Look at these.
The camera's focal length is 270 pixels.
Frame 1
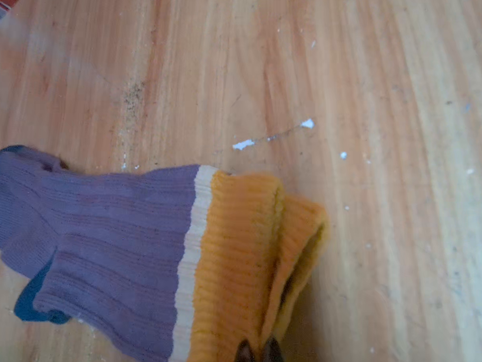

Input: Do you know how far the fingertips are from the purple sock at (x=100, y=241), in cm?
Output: roughly 11.4 cm
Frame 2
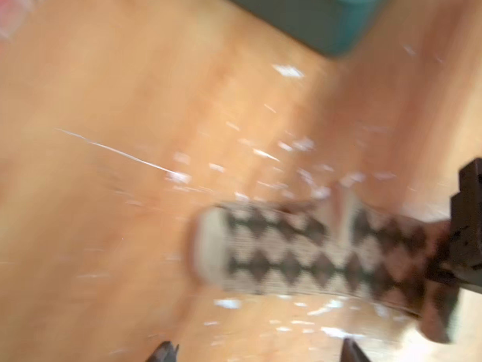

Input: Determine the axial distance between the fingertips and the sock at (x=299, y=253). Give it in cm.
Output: 15.0 cm from the fingertips.
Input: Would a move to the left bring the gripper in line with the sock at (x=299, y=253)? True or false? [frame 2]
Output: False
